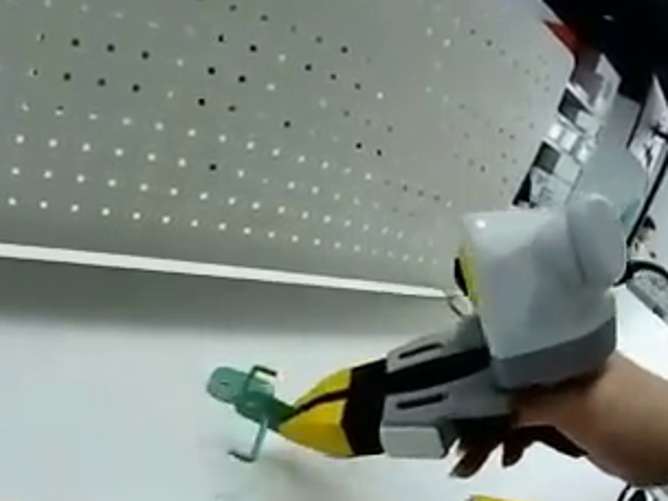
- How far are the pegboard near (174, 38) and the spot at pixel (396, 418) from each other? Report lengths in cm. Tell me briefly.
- Approximately 28.6 cm.
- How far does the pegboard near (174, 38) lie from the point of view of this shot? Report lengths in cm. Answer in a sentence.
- The depth is 29.7 cm.
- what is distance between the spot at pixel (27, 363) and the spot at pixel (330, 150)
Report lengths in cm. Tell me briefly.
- 30.2 cm or so.
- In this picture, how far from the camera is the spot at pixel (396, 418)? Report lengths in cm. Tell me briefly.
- Depth: 20.8 cm.
